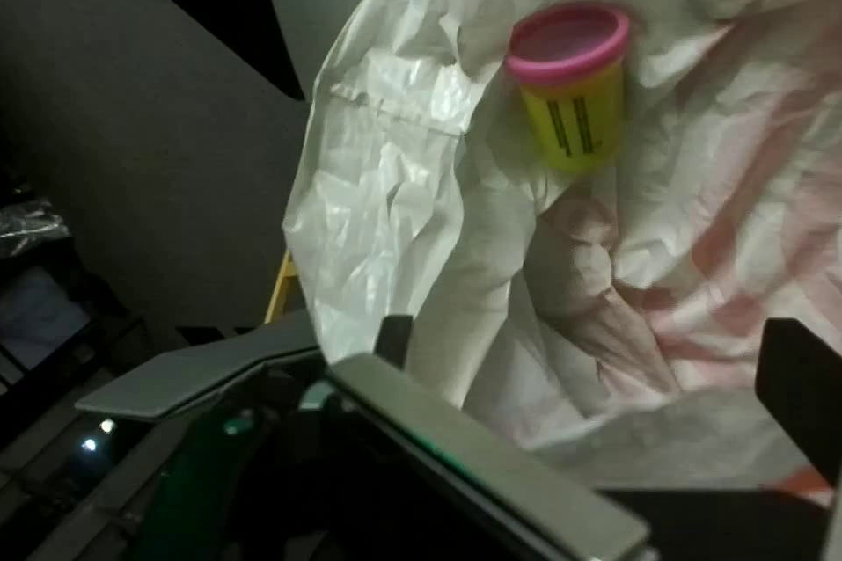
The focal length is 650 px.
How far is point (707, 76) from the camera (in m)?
0.26
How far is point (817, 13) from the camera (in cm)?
22.4
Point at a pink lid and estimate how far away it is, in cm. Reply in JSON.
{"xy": [571, 36], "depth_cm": 25.1}
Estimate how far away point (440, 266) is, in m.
0.26
